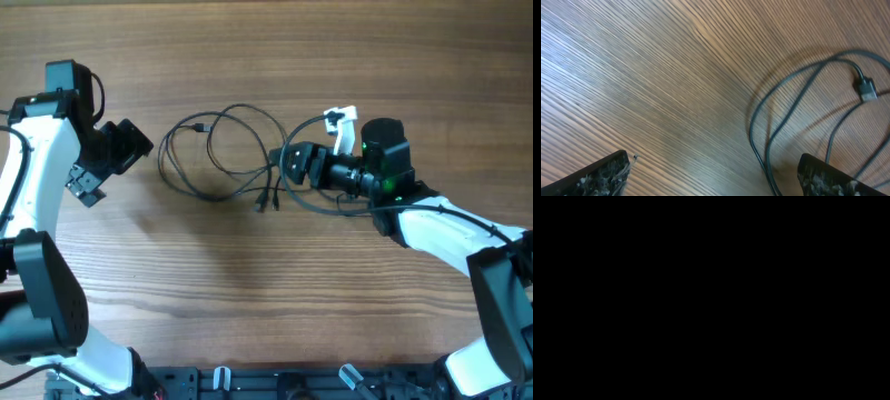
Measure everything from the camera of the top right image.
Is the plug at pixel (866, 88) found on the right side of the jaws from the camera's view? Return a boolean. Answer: True
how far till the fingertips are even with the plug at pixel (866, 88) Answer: Roughly 3.9 inches ahead of the tips.
